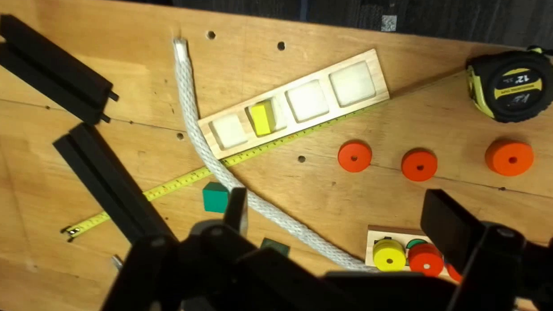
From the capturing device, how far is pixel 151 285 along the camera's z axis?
0.09 meters

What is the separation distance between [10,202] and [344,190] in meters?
0.56

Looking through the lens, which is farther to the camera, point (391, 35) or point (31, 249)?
point (31, 249)

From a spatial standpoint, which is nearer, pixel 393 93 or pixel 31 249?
pixel 393 93

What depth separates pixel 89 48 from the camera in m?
0.41

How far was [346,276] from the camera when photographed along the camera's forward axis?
9.7 centimetres

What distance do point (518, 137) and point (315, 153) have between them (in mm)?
205

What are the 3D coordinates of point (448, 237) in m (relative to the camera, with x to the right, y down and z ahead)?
(0.072, 0.035, 0.139)

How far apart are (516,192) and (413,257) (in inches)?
5.03

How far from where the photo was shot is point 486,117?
0.33 meters

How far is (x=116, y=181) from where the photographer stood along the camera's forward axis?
474 millimetres

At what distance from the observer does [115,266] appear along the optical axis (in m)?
0.56

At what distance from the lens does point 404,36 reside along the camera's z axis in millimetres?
319

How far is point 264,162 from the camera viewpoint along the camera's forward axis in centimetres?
40.9

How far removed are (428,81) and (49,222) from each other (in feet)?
2.02

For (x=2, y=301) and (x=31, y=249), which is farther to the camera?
(x=2, y=301)

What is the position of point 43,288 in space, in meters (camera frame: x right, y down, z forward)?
(-0.454, 0.260, 0.636)

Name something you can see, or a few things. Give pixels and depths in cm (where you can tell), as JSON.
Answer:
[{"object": "rope", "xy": [296, 226]}, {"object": "block", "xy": [261, 119], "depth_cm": 37.4}, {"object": "pale wooden board", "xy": [329, 93], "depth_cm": 35.2}]
